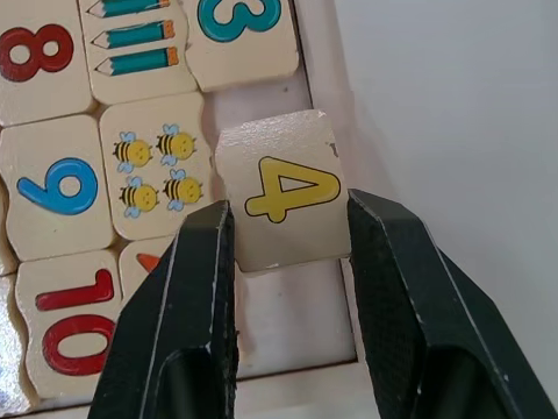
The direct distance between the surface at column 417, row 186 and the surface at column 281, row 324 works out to 2.0 inches.
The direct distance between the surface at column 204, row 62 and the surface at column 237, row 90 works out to 0.4 inches.
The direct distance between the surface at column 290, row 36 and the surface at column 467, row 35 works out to 1.8 inches.
